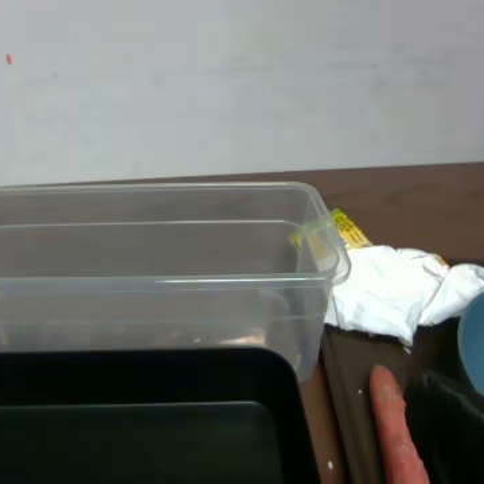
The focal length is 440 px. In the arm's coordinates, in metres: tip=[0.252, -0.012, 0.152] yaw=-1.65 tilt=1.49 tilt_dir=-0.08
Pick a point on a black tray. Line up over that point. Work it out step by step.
Black tray: pixel (184, 416)
Going straight down, the gripper lands: below the picture
Error right in the picture ~ -0.011 m
Error up in the picture ~ 0.117 m
Picture right, in the arm's axes = (cos(yaw), sin(yaw)) = (cos(-1.65), sin(-1.65)) = (-0.079, -0.997)
Picture up, in the arm's axes = (-sin(yaw), cos(yaw)) = (0.997, -0.079)
Move = error right * picture right + error up * picture up = -0.011 * (-0.079, -0.997) + 0.117 * (0.997, -0.079) = (0.118, 0.002) m
Goal = tip + move = (0.252, -0.012) + (0.118, 0.002) = (0.370, -0.010) m
Length of the move = sqrt(0.118**2 + 0.002**2) = 0.118 m
Lined up already (within 0.02 m)? 0.118 >= 0.02, so no
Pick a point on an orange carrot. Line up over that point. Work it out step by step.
Orange carrot: pixel (402, 463)
Going straight down, the gripper lands: below the picture
Error right in the picture ~ 0.104 m
Error up in the picture ~ 0.070 m
Picture right, in the arm's axes = (cos(yaw), sin(yaw)) = (cos(-1.65), sin(-1.65)) = (-0.079, -0.997)
Picture up, in the arm's axes = (-sin(yaw), cos(yaw)) = (0.997, -0.079)
Move = error right * picture right + error up * picture up = 0.104 * (-0.079, -0.997) + 0.070 * (0.997, -0.079) = (0.062, -0.109) m
Goal = tip + move = (0.252, -0.012) + (0.062, -0.109) = (0.314, -0.121) m
Length of the move = sqrt(0.062**2 + (-0.109)**2) = 0.125 m
Lined up already (within 0.02 m)? 0.125 >= 0.02, so no
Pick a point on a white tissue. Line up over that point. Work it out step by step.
White tissue: pixel (402, 293)
Going straight down, the gripper lands: below the picture
Error right in the picture ~ 0.151 m
Error up in the picture ~ 0.199 m
Picture right, in the arm's axes = (cos(yaw), sin(yaw)) = (cos(-1.65), sin(-1.65)) = (-0.079, -0.997)
Picture up, in the arm's axes = (-sin(yaw), cos(yaw)) = (0.997, -0.079)
Move = error right * picture right + error up * picture up = 0.151 * (-0.079, -0.997) + 0.199 * (0.997, -0.079) = (0.186, -0.166) m
Goal = tip + move = (0.252, -0.012) + (0.186, -0.166) = (0.438, -0.178) m
Length of the move = sqrt(0.186**2 + (-0.166)**2) = 0.249 m
Lined up already (within 0.02 m)? 0.249 >= 0.02, so no
